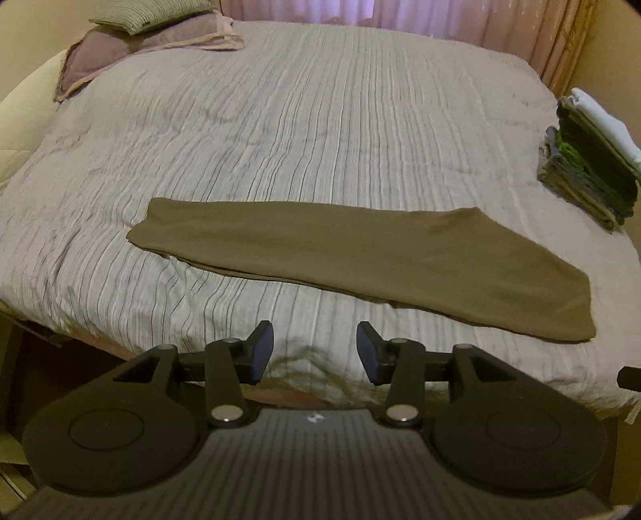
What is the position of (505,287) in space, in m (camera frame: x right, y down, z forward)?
(0.294, 0.040, 0.394)

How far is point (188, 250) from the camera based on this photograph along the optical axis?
0.429 meters

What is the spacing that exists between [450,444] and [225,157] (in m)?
0.586

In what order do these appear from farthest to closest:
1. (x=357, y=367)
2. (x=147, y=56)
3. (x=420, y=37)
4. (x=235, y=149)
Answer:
(x=420, y=37) → (x=147, y=56) → (x=235, y=149) → (x=357, y=367)

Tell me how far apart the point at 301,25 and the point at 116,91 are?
82.6 centimetres

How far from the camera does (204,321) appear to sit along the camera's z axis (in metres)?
0.370

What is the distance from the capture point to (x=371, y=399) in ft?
1.110

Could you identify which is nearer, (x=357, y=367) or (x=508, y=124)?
(x=357, y=367)

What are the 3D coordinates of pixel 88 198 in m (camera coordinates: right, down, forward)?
(-0.477, -0.133, 0.495)

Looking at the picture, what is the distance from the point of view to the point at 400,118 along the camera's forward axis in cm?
63.7

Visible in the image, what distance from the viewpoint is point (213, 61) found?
2.491ft

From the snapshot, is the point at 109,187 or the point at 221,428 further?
the point at 109,187

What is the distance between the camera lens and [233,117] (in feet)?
2.021

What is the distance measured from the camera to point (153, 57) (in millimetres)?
706

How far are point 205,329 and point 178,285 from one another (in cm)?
8.6

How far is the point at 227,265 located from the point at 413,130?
1.654 feet

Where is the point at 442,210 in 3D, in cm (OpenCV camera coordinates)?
(22.6, -9.0, 49.0)

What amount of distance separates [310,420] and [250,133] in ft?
2.054

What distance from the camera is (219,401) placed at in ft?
0.214

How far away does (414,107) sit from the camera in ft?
2.188

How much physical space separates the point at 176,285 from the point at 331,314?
22.5 centimetres

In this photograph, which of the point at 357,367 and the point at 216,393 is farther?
the point at 357,367

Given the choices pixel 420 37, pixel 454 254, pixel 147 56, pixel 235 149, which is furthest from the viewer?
pixel 420 37
